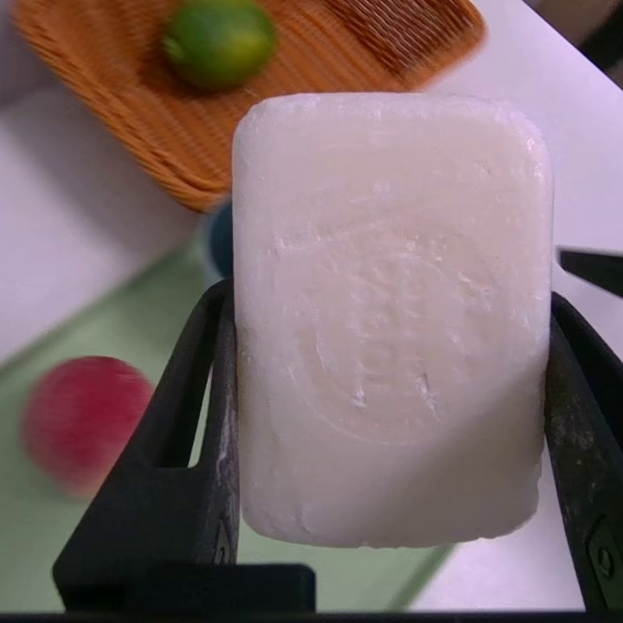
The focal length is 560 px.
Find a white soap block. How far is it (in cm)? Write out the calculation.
Location: (392, 184)
Opposite edges: (392, 94), (392, 546)
Apparent size = 546 - 94 = 452 px
Physical size: about 8.8 cm
Depth = focal length * physical size / apparent size = 560 * 8.8 / 452 = 10.9 cm
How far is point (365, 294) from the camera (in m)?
0.107
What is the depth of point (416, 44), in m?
0.467
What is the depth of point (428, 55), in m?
0.421
